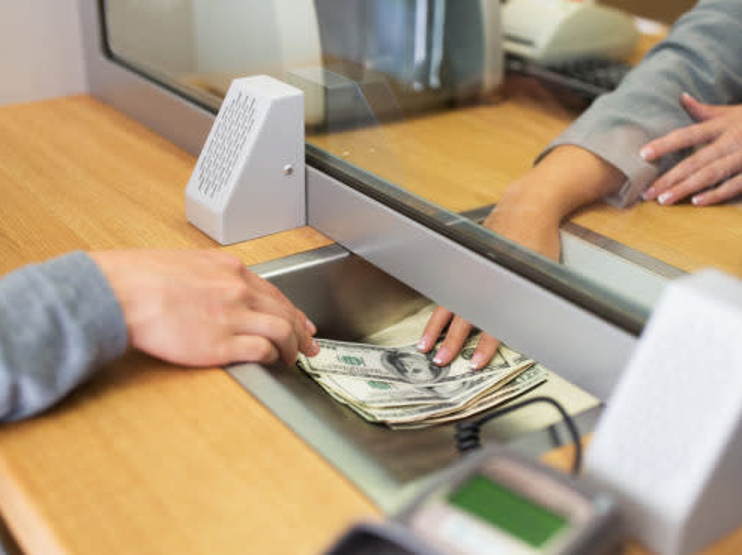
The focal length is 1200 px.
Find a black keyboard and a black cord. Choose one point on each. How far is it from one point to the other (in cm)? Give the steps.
Black keyboard: at (576, 77), depth ~ 121.6 cm
Black cord: at (475, 425), depth ~ 75.1 cm
Offset in the image plane ~ 33.4 cm
Depth offset = 121.6 - 75.1 = 46.5 cm
Straight-line distance = sqrt(offset in the image plane**2 + depth offset**2) = sqrt(33.4**2 + 46.5**2) = 57.3 cm
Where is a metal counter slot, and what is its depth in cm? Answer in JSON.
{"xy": [340, 428], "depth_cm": 78.7}
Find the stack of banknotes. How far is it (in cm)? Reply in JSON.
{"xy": [418, 381], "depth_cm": 84.6}
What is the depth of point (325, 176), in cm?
89.4
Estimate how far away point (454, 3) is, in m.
1.217
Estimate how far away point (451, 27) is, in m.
1.216
